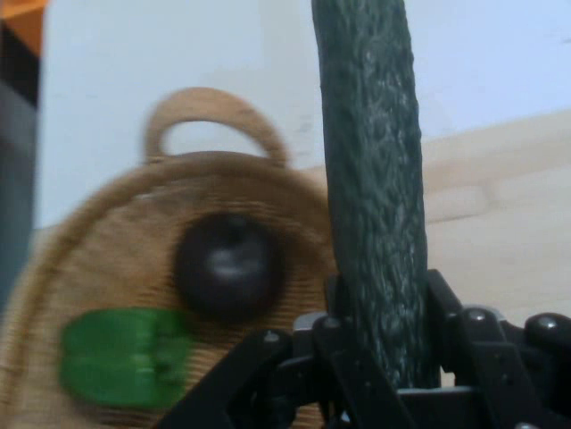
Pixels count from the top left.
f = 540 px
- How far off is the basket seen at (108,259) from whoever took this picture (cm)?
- The depth is 38.3 centimeters.
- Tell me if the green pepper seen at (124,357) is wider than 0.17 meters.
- no
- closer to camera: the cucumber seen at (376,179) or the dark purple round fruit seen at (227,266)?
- the cucumber
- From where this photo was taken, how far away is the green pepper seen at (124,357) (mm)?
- 344 millimeters from the camera.
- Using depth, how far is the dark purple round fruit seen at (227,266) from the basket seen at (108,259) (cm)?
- That's roughly 9.4 centimeters.
